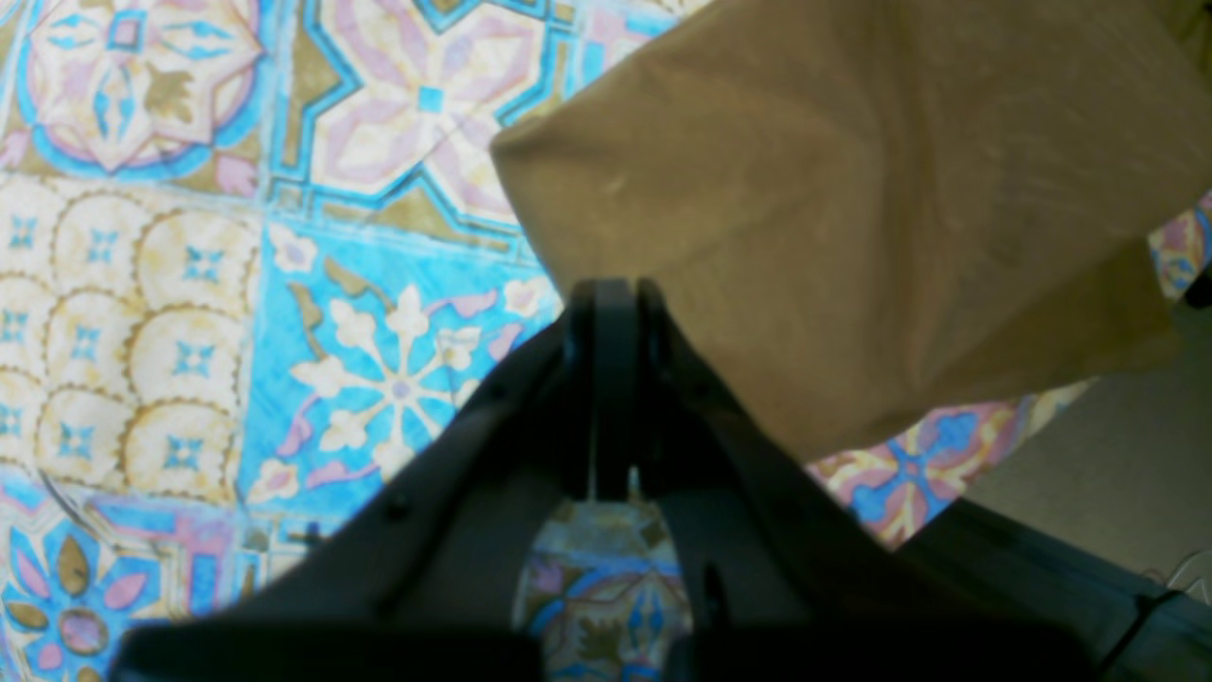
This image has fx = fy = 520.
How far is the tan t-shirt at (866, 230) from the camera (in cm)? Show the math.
Actual span ≈ 22.1 cm
Endpoints: (525, 230), (1152, 230)
Span in pixels = 1152 − 525 = 627 px
Depth = focal length × actual span / span in pixels = 520 × 22.1 / 627 = 18.3 cm
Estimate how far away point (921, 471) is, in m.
0.19
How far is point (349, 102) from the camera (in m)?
0.16
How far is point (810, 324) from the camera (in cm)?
16.8
